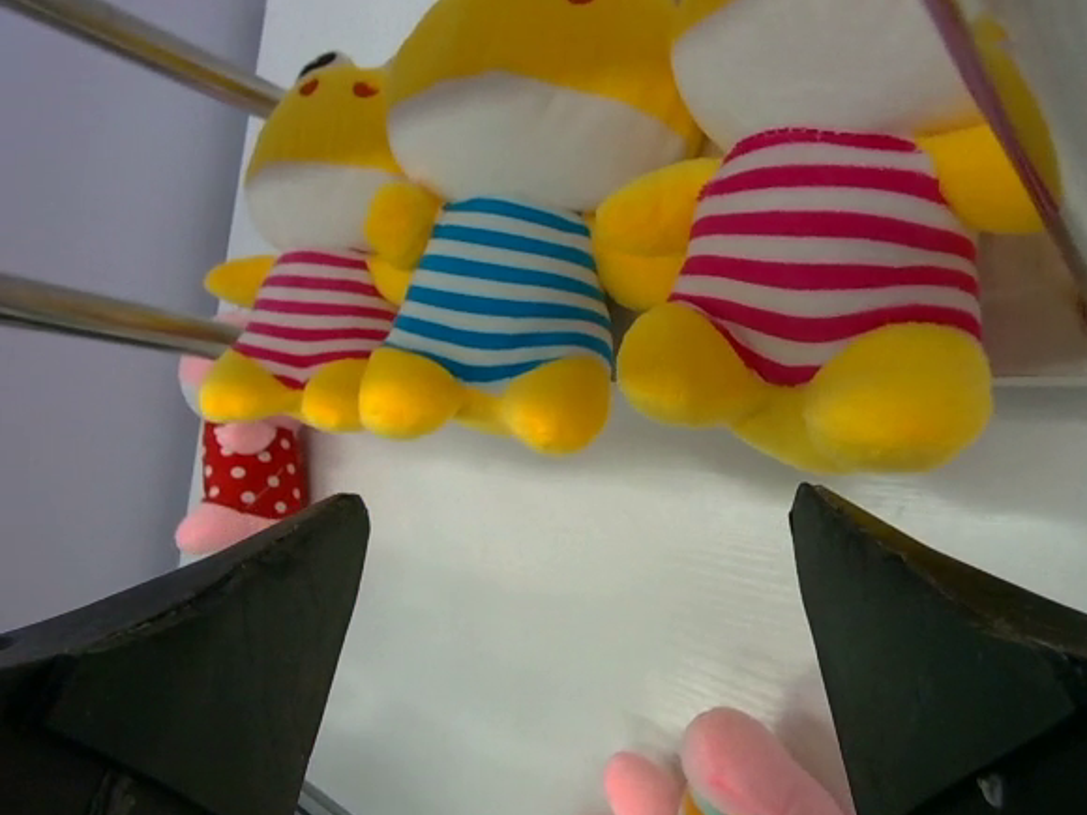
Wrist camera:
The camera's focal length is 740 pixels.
* **the blue-and-white striped shirt near (506, 296) camera depth (inches):** 10.1
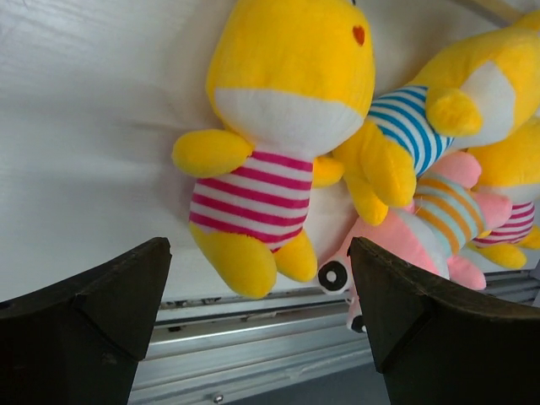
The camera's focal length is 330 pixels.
* **the pink toy camera depth (inches):** 11.7
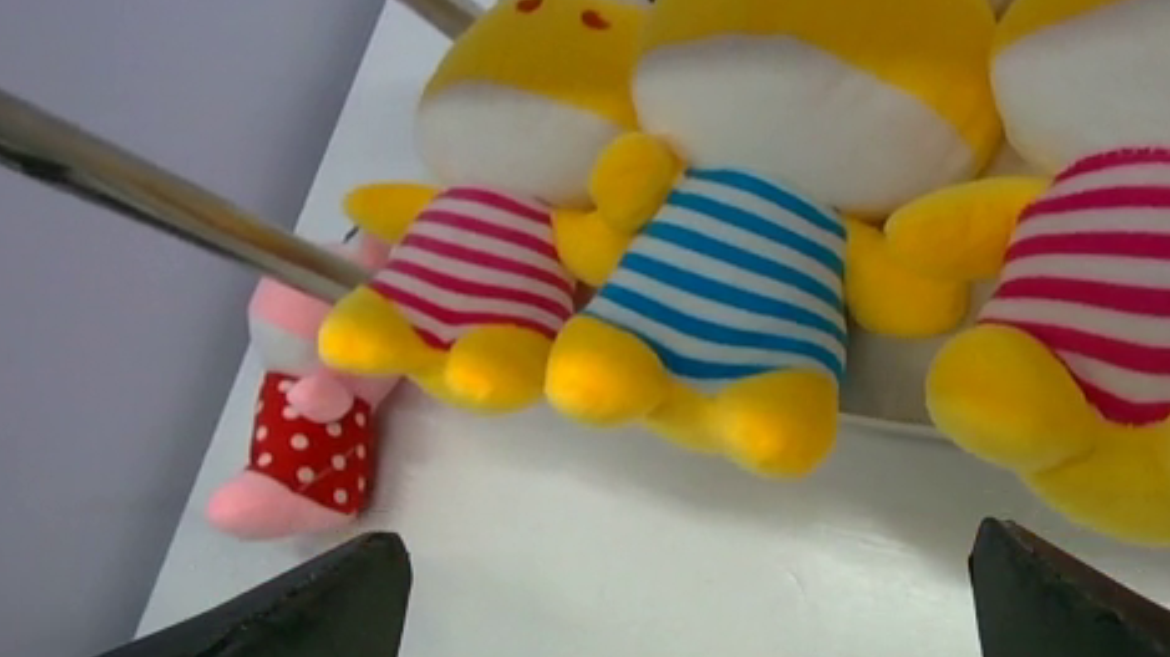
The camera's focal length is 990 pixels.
* **the blue-and-white striped shirt near (730, 277) camera depth (inches):** 11.6
